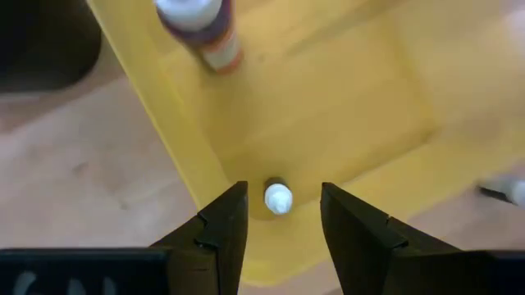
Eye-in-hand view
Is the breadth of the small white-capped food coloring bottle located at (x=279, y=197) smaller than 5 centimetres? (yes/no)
yes
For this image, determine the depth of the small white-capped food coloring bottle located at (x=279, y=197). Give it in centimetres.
~17.2 centimetres
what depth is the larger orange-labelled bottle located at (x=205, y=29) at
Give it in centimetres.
~10.9 centimetres
